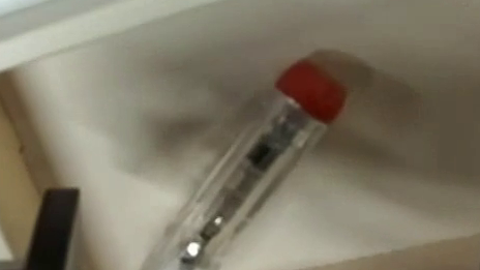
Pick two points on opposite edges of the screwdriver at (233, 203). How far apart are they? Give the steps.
Actual span ≈ 1.6 cm
Edge pixels: (201, 178), (251, 218)
Span in the image = √((251 − 201)² + (218 − 178)²) = 64 px
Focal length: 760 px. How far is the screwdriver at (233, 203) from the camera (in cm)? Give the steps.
Depth = focal length × actual span ÷ span in the image = 760 × 1.6 ÷ 64 = 19.0 cm
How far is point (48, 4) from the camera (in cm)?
17.2
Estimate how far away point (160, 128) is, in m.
0.183
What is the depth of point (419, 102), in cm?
17.3
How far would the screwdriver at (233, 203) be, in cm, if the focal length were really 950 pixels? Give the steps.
Depth = focal length × actual span ÷ span in the image = 950 × 1.6 ÷ 64 = 23.8 cm
